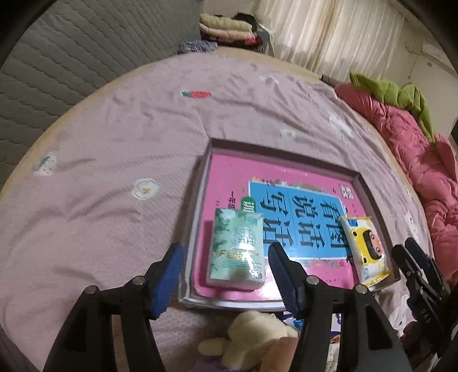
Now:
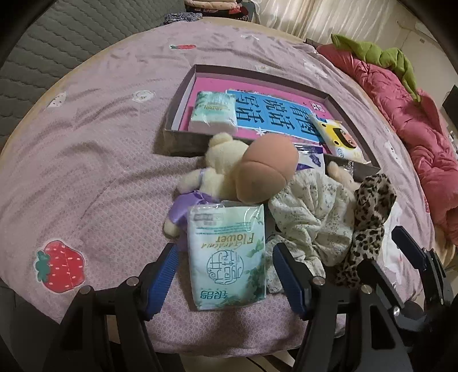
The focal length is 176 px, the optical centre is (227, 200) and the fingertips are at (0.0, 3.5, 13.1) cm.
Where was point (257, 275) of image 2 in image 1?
out of view
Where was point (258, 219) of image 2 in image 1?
out of view
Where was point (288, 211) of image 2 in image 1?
out of view
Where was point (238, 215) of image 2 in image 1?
out of view
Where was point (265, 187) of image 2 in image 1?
out of view
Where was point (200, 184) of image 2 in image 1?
[222, 354]
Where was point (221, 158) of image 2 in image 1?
[247, 337]
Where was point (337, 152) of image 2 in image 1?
[363, 274]
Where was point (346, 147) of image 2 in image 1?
[372, 261]
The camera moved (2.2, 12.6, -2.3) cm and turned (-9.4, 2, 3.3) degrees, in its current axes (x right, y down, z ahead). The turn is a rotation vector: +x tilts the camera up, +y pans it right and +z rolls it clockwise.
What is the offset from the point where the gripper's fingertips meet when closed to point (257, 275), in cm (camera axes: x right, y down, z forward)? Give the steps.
Same point in image 1: out of view, so can't triangulate
Estimated depth ≈ 11.8 cm
Right of the camera ≈ 2.2 cm
Down from the camera ≈ 5.5 cm
From the fingertips = (right, down, depth) − fingertips = (2.2, 5.5, 11.8) − (0.0, 3.5, 13.1) = (2.2, 2.0, -1.3) cm
Between the fingers? maybe
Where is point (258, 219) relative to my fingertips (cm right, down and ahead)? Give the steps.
Same point in image 1: out of view, so can't triangulate
Estimated depth ≈ 12.1 cm
Right of the camera = (x − centre x) × depth / focal length = (258 − 227) × 12.1 / 176 = 2.1 cm
Down from the camera = (y − centre y) × depth / focal length = (219 − 200) × 12.1 / 176 = 1.3 cm
From the fingertips = (right, down, depth) − fingertips = (2.1, 1.3, 12.1) − (0.0, 3.5, 13.1) = (2.1, -2.2, -1.0) cm
Between the fingers? no
